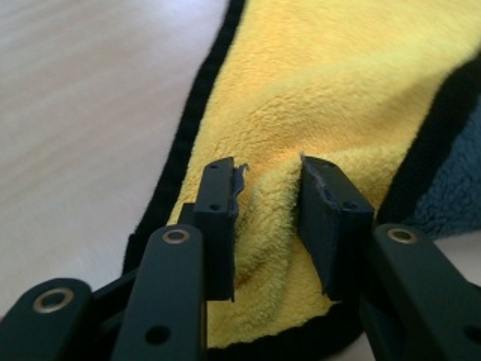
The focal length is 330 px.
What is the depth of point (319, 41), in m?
0.158
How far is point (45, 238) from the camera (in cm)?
12.2
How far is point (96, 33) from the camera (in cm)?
16.1
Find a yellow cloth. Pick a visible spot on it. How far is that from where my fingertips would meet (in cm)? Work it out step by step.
Where the fingertips would meet: at (263, 202), depth ≈ 11.4 cm
Yellow cloth: at (338, 65), depth ≈ 14.5 cm
Ahead = object depth − fingertip depth = 14.5 − 11.4 = 3.1 cm
Right of the fingertips ≈ 3.6 cm
Down from the fingertips ≈ -5.9 cm
Straight-line distance = √(ahead² + right² + down²) = √(3.1² + 3.6² + (-5.9)²) = 7.6 cm
